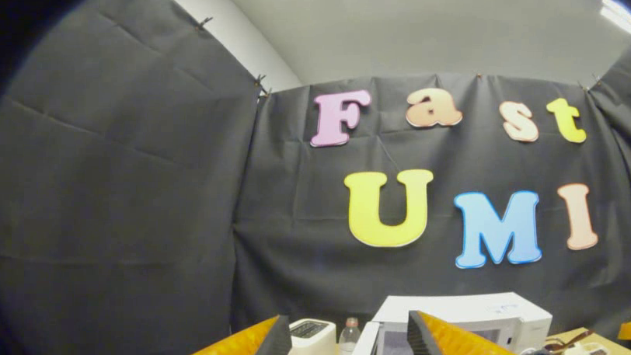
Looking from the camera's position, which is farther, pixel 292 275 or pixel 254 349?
pixel 292 275

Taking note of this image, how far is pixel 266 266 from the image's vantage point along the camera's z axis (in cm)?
95.9

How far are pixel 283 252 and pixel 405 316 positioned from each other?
23.26 inches

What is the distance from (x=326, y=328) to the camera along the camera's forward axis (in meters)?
0.616

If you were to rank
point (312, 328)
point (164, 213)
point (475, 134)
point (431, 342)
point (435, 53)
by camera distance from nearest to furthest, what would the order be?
point (431, 342) → point (312, 328) → point (164, 213) → point (475, 134) → point (435, 53)

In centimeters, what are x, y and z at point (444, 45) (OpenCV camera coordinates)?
(118.6, -153.8, 188.4)

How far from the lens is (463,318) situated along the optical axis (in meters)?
0.390

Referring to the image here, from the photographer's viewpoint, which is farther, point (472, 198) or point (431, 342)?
point (472, 198)

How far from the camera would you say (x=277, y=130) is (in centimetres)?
124.7

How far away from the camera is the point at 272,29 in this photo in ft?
7.290

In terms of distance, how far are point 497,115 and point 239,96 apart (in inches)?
49.44

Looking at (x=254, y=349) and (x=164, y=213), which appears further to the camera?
(x=164, y=213)

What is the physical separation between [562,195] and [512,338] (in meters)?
0.733

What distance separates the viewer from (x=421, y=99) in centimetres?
105.7

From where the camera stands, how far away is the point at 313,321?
662mm

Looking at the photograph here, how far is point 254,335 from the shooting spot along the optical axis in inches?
4.08

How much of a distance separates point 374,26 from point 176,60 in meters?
1.942

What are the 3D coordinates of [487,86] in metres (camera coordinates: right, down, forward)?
(0.801, -0.538, 0.920)

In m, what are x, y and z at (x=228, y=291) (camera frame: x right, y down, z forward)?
(-0.395, 0.543, 0.928)

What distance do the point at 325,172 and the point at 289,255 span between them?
0.419 meters

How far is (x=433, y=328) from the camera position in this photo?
0.097 metres

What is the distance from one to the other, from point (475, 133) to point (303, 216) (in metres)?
0.828

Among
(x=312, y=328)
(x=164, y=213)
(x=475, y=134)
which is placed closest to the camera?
(x=312, y=328)
